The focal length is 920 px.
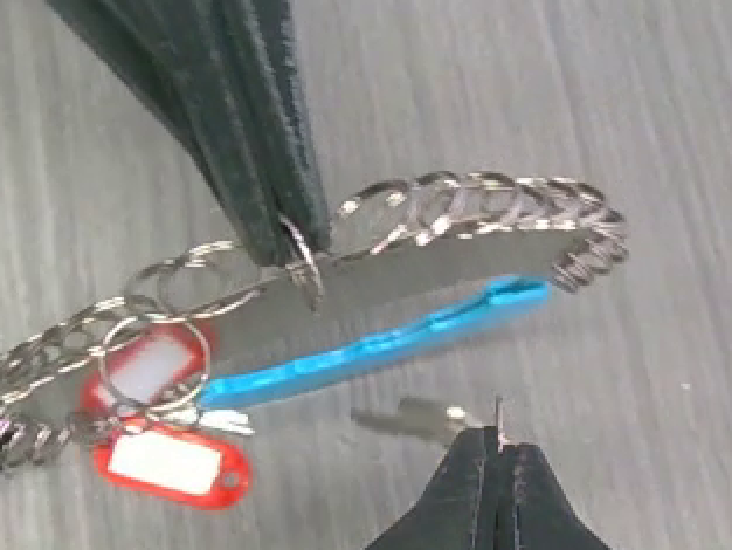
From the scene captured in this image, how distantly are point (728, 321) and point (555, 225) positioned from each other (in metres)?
0.193

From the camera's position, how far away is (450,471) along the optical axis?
123 mm

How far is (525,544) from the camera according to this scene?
9.3cm

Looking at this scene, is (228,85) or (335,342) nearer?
(228,85)

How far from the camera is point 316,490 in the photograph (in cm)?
30.8

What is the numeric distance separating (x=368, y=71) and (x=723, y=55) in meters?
0.161

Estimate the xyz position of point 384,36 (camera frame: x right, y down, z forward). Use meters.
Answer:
(0.008, -0.091, 0.364)

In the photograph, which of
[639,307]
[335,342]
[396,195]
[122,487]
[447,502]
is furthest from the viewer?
[639,307]

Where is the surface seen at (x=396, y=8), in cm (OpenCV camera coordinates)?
(1.3, -10.3, 36.8)

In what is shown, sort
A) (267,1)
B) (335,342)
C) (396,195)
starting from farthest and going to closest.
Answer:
1. (335,342)
2. (396,195)
3. (267,1)

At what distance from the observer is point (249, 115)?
168 mm

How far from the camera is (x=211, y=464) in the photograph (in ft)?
0.999

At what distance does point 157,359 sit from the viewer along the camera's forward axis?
21.7 cm

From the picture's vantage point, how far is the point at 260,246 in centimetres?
17.9

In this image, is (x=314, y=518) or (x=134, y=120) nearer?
(x=314, y=518)

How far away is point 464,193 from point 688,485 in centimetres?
19.2

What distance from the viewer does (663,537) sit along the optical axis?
1.064 ft

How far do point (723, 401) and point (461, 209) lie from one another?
8.04 inches

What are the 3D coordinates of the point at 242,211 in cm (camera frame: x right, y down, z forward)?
(-2.2, -1.1, 17.4)

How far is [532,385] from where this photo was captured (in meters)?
0.333

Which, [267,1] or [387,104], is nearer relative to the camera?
[267,1]

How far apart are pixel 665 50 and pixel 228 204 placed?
0.275 metres

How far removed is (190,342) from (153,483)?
104 millimetres
